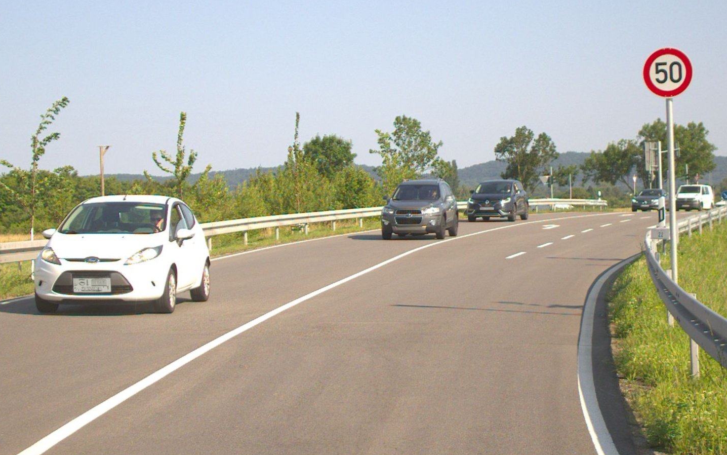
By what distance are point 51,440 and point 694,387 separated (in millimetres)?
5339

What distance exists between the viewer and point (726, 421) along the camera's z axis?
1108 cm

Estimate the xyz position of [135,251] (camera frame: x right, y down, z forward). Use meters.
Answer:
(-2.82, 0.29, 21.50)

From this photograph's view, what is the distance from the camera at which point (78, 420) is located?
11330mm

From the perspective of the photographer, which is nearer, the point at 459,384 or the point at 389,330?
the point at 459,384

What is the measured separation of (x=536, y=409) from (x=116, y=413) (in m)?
2.95

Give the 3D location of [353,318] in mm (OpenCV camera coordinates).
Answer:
(-120, 1055, 20152)

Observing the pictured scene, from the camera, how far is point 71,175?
39077 millimetres

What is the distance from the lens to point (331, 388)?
13313mm

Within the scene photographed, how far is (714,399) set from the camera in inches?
474

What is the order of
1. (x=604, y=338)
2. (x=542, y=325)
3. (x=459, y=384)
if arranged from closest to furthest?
(x=459, y=384)
(x=604, y=338)
(x=542, y=325)

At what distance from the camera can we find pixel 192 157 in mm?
54296

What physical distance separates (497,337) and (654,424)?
255 inches

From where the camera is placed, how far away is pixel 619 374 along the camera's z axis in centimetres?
1468

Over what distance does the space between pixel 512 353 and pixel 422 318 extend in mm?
4145

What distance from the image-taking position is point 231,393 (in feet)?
42.0

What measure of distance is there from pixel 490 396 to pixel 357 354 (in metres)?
3.22

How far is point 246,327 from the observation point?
18.8m

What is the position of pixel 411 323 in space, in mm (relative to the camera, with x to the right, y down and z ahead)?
(538, 1073, 19513)

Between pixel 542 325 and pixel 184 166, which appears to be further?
pixel 184 166

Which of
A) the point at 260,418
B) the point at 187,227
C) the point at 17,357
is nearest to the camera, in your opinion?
the point at 260,418

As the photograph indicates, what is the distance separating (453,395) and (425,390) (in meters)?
0.35

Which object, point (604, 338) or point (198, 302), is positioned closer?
point (604, 338)
